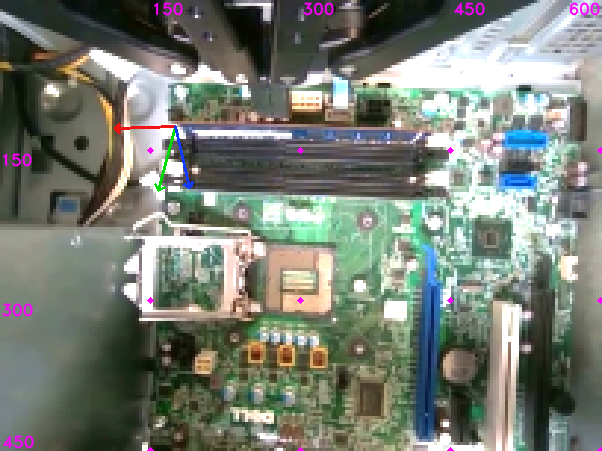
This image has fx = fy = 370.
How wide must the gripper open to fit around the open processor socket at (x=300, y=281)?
Approximately 0.040 m.
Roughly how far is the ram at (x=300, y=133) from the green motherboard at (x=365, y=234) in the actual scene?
Approximately 0.070 m.
